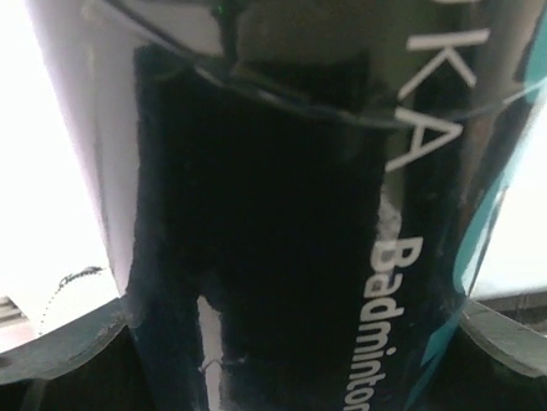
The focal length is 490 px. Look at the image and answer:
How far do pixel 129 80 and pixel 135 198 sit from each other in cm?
1.7

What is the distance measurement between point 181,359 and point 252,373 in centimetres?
1.4

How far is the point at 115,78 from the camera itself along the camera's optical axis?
0.057m

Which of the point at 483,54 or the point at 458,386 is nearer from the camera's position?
the point at 483,54

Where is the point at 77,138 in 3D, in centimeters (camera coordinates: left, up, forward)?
(2.7, 0.9, 6.9)

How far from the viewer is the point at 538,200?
26.9 cm

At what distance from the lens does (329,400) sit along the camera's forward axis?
0.265ft

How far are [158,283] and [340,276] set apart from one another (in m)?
0.028

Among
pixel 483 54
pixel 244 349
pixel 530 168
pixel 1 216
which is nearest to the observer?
pixel 483 54

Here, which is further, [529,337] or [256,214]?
[529,337]

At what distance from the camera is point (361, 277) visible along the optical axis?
0.066 m

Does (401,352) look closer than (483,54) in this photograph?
No

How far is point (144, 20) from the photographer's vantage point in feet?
0.167

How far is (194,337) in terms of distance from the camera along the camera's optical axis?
0.077 meters

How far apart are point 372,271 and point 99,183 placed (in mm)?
41

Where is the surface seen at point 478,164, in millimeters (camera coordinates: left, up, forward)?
(-26, 5, 60)

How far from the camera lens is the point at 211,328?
0.074m

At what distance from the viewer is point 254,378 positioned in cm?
7.8

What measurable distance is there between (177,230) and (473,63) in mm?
42

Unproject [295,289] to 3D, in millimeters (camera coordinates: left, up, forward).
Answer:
(-3, -12, 67)

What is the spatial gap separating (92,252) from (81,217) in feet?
0.140

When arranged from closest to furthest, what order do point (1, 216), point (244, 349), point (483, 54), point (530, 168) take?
point (483, 54) → point (244, 349) → point (530, 168) → point (1, 216)

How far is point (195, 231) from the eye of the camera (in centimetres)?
6.4
